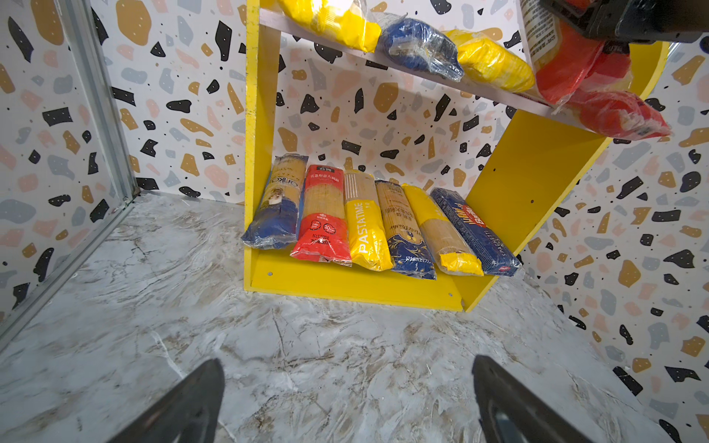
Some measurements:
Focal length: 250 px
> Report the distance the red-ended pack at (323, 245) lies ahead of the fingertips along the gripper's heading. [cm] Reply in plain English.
The approach-axis offset between the TCP and the red-ended pack at (323, 245) is 26.0 cm.
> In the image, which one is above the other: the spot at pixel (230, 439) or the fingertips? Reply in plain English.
The fingertips appear above the spot at pixel (230, 439) in the image.
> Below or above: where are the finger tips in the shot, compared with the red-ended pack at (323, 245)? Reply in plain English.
In the shot, the finger tips are below the red-ended pack at (323, 245).
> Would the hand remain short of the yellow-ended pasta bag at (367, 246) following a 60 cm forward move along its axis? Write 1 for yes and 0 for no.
0
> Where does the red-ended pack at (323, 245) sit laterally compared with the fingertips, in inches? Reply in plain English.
The lateral move that lines the hand up with the red-ended pack at (323, 245) is 1.4 in left.
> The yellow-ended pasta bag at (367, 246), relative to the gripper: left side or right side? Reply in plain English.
The side of the gripper that the yellow-ended pasta bag at (367, 246) is on is the right.
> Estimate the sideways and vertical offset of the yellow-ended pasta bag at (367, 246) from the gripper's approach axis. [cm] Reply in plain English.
To line the gripper up with the yellow-ended pasta bag at (367, 246) in its own frame, it should move 3.2 cm right and 10.5 cm down.
